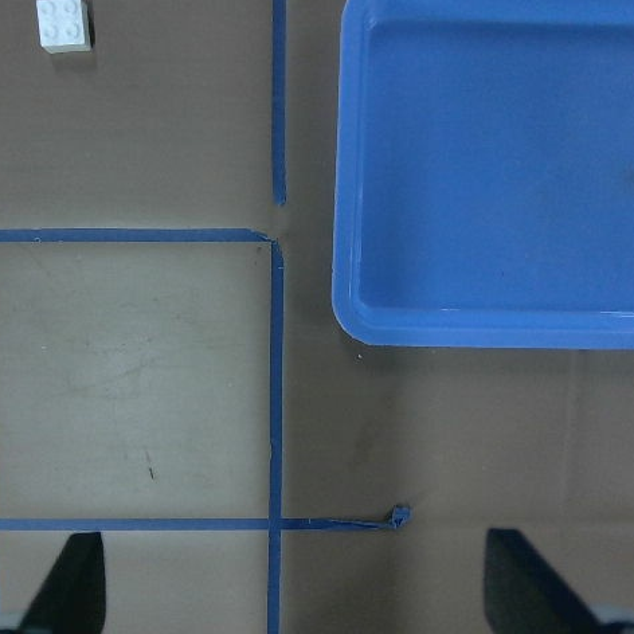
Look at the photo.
the tray near (507, 173) height off gripper centerline, wrist view (inches; use signs: + is up): 5.1
the tray near (507, 173) ahead of fingertips along the approach axis (inches): 13.0
left or right from the jaws to the tray near (507, 173): right
